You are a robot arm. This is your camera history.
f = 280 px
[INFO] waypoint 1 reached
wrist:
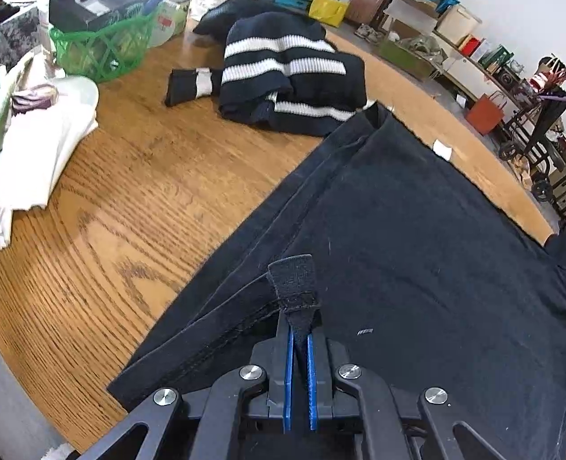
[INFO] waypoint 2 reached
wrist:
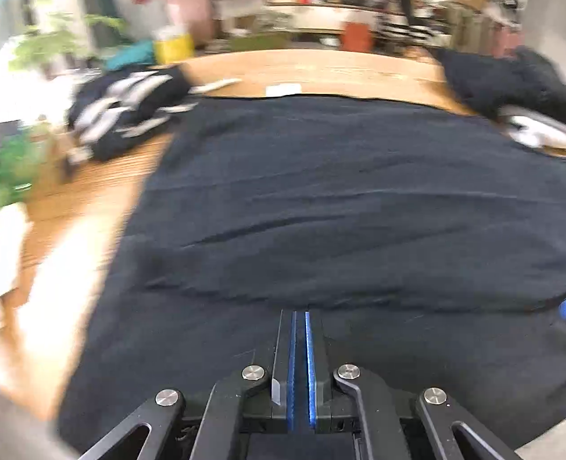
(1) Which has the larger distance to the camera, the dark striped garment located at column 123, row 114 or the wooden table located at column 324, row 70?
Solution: wooden table
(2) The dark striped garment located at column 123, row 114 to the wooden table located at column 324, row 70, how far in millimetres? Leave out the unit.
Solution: 335
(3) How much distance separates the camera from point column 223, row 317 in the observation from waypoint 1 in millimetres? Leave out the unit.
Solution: 141
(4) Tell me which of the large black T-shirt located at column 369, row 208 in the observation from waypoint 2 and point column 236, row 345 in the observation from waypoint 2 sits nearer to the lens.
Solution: point column 236, row 345 in the observation from waypoint 2
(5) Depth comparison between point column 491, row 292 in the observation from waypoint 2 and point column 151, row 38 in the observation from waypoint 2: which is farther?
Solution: point column 151, row 38 in the observation from waypoint 2
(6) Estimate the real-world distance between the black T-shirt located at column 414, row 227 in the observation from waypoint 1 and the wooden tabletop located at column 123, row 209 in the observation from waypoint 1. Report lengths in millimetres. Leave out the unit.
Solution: 250
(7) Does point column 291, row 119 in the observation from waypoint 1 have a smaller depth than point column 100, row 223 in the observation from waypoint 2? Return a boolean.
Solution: False
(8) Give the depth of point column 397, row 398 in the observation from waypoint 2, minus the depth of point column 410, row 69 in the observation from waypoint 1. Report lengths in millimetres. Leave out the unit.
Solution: -1499
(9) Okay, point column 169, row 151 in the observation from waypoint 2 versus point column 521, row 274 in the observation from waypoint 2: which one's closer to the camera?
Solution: point column 521, row 274 in the observation from waypoint 2
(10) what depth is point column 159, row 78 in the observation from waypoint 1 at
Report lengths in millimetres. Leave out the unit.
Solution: 256
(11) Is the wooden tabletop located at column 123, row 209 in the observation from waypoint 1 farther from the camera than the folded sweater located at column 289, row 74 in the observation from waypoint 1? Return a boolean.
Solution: False
